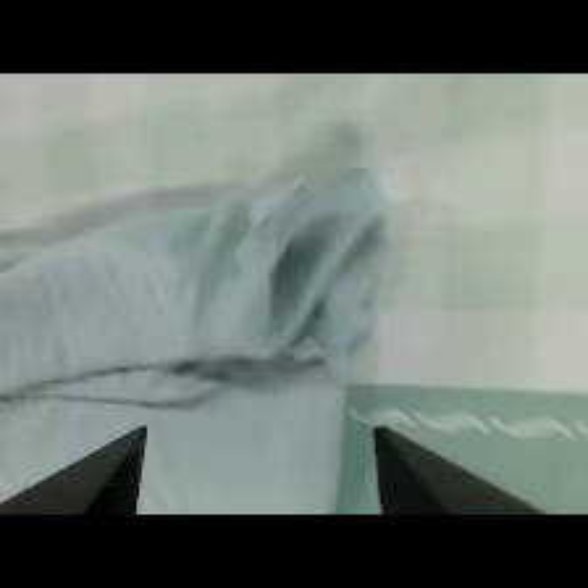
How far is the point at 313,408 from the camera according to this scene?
329 mm

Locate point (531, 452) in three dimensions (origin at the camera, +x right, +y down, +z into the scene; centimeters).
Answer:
(12.9, 5.9, 28.2)

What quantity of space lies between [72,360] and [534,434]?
0.904 ft

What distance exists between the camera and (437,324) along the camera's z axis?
0.286 meters

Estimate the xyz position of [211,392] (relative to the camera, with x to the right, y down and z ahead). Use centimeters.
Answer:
(-2.6, 3.9, 35.9)

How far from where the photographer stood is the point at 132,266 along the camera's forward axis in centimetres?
35.4

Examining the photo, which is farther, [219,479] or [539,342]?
[219,479]

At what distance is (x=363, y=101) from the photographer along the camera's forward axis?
275mm

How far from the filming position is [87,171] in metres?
0.359

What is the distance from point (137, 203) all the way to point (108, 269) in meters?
0.044

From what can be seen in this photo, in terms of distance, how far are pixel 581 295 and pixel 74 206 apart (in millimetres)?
281

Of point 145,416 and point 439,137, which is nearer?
point 439,137

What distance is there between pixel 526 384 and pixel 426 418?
50mm

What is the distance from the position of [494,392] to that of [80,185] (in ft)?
0.855

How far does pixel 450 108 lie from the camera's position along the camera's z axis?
25.9 centimetres

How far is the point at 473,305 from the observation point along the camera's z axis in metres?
0.276

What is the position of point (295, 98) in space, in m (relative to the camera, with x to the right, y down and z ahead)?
(0.019, -0.110, 0.290)

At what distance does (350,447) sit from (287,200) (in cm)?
13.6

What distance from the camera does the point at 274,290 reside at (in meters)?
0.314

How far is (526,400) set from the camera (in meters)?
0.277
